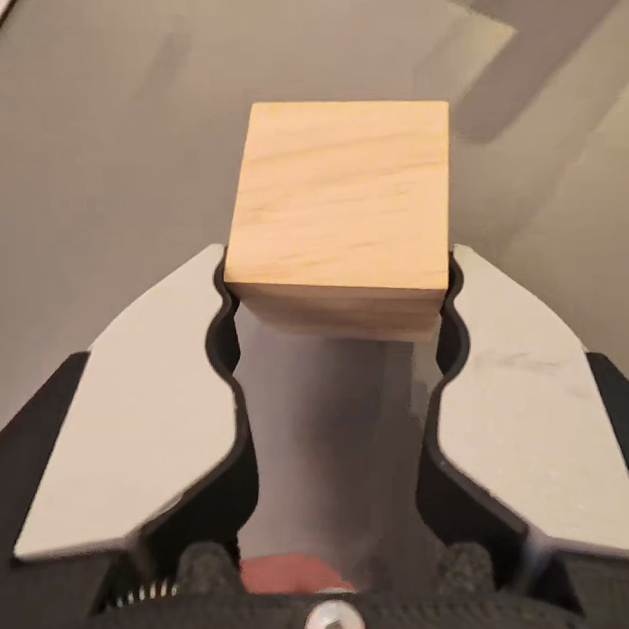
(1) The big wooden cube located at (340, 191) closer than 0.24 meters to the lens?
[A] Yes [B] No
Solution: A
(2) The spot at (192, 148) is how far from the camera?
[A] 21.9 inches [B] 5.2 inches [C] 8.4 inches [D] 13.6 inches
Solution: C
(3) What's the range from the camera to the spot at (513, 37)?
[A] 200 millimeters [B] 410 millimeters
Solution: A
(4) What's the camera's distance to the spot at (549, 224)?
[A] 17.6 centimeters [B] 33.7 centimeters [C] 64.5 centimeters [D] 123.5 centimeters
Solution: A
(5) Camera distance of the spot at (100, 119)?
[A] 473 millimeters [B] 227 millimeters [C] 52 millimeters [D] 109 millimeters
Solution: B
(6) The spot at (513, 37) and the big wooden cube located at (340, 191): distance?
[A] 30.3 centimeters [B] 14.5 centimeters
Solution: B
